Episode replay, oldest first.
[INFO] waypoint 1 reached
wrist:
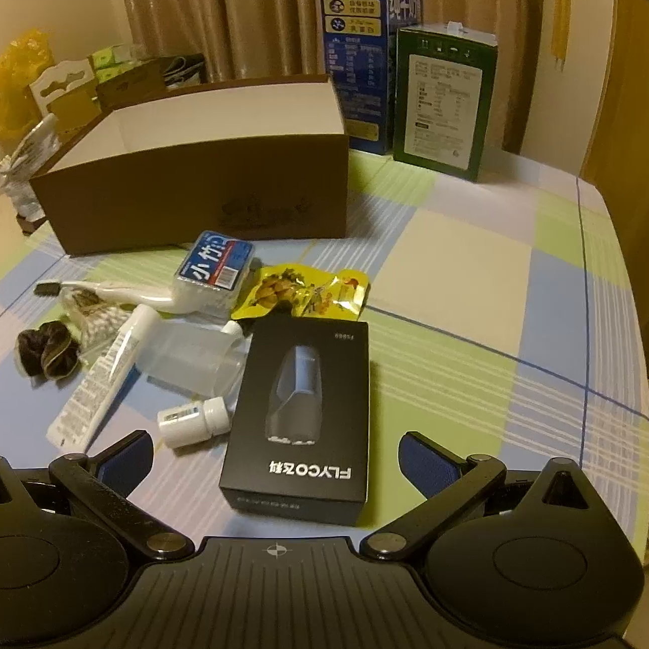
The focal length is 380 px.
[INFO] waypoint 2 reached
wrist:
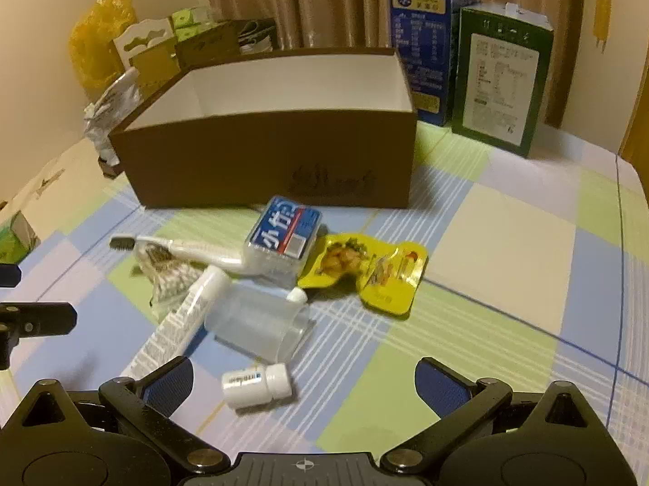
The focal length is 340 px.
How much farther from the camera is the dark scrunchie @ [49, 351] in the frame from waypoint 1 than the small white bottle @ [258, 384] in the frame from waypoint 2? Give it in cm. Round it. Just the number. 5
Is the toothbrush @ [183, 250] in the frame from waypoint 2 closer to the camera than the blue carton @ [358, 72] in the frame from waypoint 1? yes
